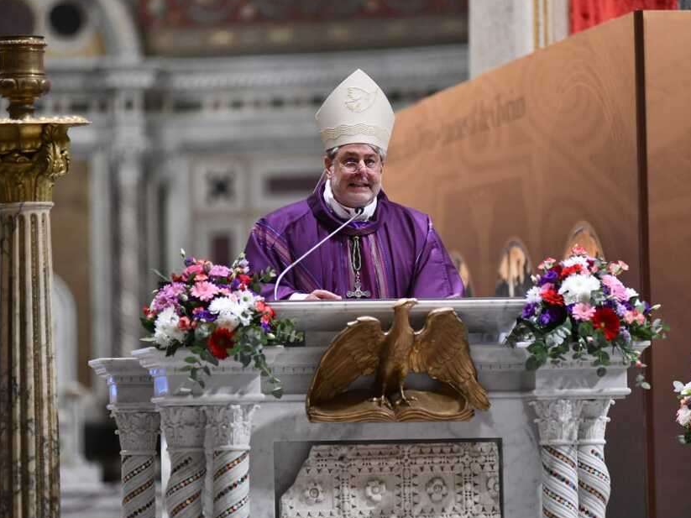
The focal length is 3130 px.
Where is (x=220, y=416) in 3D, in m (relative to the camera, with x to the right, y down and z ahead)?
(-0.38, 0.48, 9.44)

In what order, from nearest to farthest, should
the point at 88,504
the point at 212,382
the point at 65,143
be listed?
the point at 212,382, the point at 65,143, the point at 88,504

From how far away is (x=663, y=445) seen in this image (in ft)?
45.1

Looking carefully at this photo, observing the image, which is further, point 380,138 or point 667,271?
point 667,271

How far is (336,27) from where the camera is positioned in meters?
28.8

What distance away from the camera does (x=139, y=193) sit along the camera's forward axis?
28.5 metres

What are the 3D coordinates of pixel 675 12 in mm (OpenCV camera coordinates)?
(1484, -1110, 14067)

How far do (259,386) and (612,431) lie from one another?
16.8 feet

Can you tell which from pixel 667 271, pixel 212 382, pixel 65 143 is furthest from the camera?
pixel 667 271

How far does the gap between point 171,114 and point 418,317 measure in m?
19.2

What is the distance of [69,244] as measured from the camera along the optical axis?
28784 mm

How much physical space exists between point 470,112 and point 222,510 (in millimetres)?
8699

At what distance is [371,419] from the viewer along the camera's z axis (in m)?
9.69

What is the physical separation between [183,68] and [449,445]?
19.3 metres

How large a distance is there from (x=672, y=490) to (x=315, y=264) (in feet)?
9.61

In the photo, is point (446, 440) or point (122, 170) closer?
point (446, 440)

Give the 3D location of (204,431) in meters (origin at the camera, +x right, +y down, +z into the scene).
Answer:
(-0.43, 0.53, 9.58)

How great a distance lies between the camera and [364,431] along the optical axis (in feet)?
32.3

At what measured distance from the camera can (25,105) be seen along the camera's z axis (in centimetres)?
1151

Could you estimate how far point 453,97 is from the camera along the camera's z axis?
723 inches

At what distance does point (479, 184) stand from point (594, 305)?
7.95m

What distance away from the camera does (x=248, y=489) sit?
9.61 meters

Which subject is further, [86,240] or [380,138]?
[86,240]
